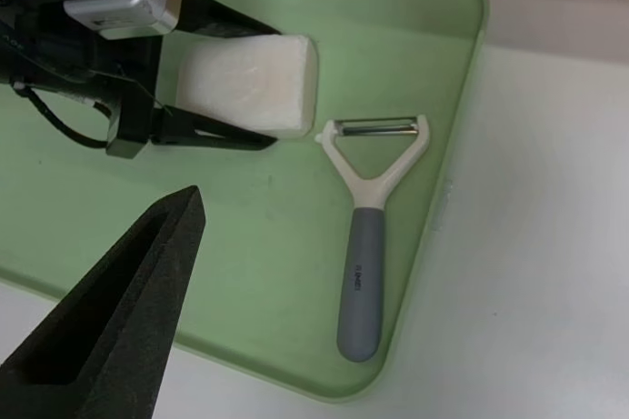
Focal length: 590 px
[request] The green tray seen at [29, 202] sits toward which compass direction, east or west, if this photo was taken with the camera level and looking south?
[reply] east
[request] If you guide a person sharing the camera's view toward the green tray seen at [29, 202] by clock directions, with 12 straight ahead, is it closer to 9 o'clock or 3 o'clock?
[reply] 9 o'clock
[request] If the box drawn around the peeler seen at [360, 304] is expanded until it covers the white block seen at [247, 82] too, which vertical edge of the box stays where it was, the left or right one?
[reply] right
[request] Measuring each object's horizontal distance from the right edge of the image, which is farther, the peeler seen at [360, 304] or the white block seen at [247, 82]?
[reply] the white block
